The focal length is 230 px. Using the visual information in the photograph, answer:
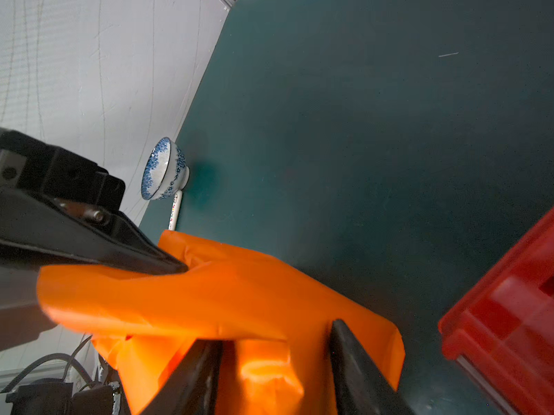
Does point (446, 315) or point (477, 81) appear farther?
point (477, 81)

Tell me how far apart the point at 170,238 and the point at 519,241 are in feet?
0.666

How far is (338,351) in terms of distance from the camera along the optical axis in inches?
3.46

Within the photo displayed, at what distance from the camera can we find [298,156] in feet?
0.910

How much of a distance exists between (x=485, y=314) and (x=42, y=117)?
0.672 meters

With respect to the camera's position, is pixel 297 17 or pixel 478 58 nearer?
pixel 478 58

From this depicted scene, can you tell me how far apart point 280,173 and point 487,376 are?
0.773 feet

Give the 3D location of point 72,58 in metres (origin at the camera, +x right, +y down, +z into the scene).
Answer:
(-0.396, -0.270, 0.436)

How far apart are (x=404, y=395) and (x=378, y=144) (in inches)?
7.08

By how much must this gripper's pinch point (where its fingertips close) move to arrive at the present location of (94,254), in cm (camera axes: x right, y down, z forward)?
(-7.9, -2.8, 0.7)

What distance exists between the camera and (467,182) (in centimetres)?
16.4

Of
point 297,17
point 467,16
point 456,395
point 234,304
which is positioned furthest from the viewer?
point 297,17

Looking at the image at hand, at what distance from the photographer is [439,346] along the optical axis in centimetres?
15.3

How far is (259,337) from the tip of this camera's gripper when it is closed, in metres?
0.017

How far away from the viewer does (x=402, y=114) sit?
0.676ft

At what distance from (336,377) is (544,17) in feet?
0.827

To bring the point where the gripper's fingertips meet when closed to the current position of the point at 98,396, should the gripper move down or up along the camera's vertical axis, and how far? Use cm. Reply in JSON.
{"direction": "down", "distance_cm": 23.7}

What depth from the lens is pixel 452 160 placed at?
172mm

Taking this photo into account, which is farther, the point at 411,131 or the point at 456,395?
the point at 411,131

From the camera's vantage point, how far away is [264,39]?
40.4 centimetres

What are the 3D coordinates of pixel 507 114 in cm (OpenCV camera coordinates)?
(15.6, -5.9, 15.8)

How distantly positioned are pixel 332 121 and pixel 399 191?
0.107 meters

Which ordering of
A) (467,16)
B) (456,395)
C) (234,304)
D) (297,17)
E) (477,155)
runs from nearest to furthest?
1. (234,304)
2. (456,395)
3. (477,155)
4. (467,16)
5. (297,17)

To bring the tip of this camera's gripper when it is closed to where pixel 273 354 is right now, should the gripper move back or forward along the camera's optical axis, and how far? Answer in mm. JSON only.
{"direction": "back", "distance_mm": 18}

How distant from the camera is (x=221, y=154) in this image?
401 mm

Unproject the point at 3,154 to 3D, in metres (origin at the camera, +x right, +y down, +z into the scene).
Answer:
(-0.130, -0.024, 0.108)

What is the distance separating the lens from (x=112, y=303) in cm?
8.4
